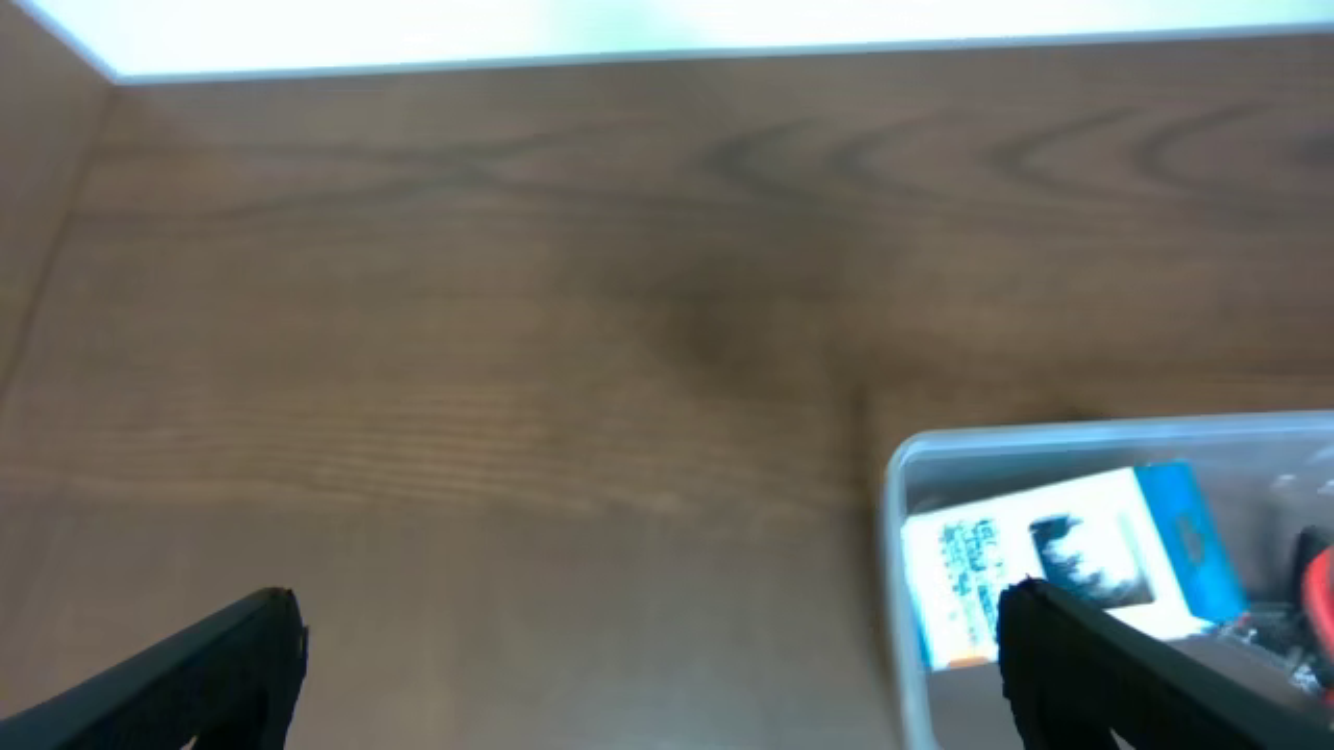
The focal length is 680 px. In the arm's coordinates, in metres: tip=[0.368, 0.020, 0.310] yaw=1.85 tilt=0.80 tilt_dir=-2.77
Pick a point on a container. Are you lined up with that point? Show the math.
Container: pixel (1026, 451)
Where the gripper would land if lowered vertically: (717, 617)
Error right in the picture ≈ 0.147 m
Error up in the picture ≈ 0.075 m
Picture right, in the arm's axes = (cos(yaw), sin(yaw)) = (cos(1.85), sin(1.85)) = (-0.276, 0.961)
Picture up, in the arm's axes = (-sin(yaw), cos(yaw)) = (-0.961, -0.276)
Move = error right × picture right + error up × picture up = 0.147 × (-0.276, 0.961) + 0.075 × (-0.961, -0.276) = (-0.113, 0.121) m
Target = tip + move = (0.368, 0.020) + (-0.113, 0.121) = (0.255, 0.141) m
Length of the move = √((-0.113)² + 0.121²) = 0.166 m
Lined up (within 0.02 m)? 0.166 ≥ 0.02, so no
